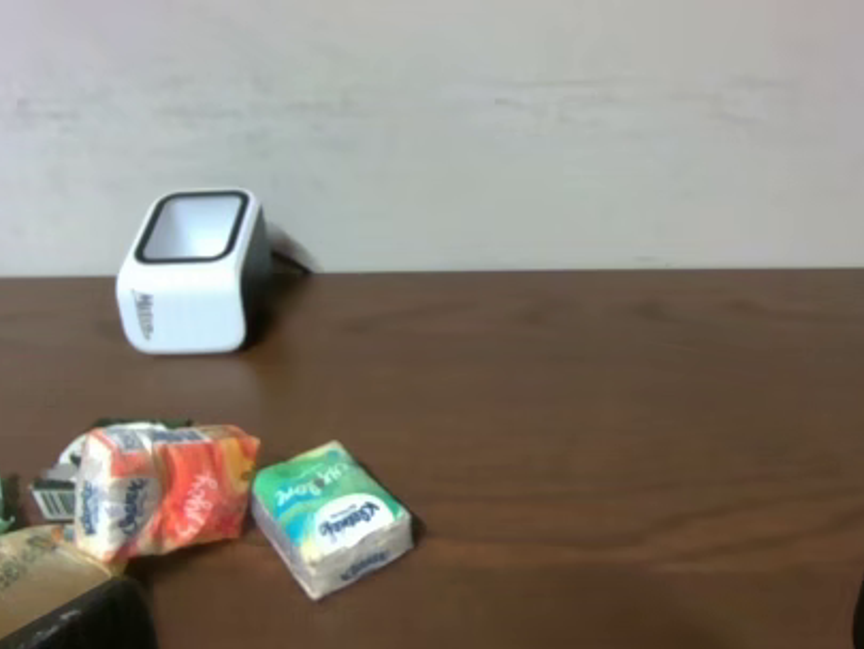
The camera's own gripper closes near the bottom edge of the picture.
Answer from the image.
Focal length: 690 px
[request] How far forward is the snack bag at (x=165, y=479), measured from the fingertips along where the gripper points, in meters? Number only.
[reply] 0.189
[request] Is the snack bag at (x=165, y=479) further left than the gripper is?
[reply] yes
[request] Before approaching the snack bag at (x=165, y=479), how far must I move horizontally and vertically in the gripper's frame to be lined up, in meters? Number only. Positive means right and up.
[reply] [-0.146, -0.097]
